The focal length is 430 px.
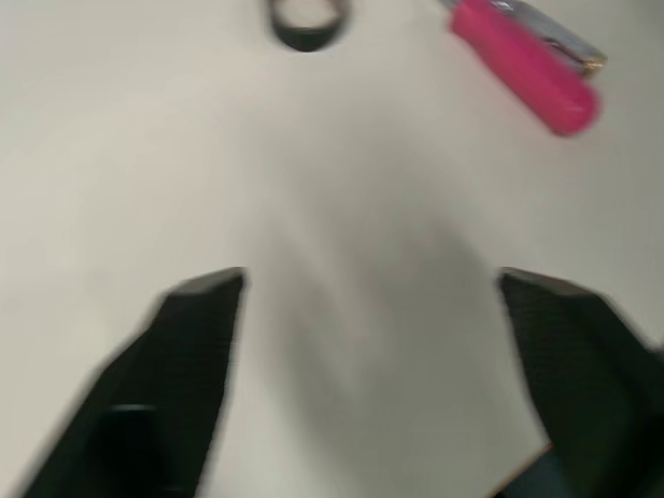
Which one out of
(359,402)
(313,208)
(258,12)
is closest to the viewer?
(359,402)

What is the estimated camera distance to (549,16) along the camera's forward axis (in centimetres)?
22.2

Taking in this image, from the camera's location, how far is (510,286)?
0.319 feet

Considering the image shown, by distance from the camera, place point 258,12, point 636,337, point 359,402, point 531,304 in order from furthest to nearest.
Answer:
point 258,12, point 359,402, point 531,304, point 636,337

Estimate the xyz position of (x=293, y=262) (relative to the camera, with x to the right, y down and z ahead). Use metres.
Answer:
(-0.016, 0.006, 0.171)

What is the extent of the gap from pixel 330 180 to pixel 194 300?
116 millimetres

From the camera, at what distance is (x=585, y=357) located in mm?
67

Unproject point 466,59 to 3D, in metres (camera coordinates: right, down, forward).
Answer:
(0.066, -0.094, 0.207)

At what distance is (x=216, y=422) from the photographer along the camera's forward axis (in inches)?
3.11

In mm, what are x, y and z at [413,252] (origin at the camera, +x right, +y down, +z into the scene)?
(34, 1, 175)

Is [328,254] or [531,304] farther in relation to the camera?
[328,254]

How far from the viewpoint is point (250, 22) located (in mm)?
209

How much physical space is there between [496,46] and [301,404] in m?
0.178

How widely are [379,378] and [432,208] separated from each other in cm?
7.5

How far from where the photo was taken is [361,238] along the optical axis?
176 mm

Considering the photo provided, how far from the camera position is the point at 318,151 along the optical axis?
0.616 feet

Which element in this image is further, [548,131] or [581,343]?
[548,131]

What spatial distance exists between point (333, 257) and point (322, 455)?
73 millimetres

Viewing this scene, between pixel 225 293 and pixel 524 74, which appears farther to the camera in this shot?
pixel 524 74

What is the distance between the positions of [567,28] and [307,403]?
22.9cm

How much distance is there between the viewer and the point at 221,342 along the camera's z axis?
83mm

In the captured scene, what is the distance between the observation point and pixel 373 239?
0.579 feet

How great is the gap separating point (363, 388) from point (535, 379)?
82 mm
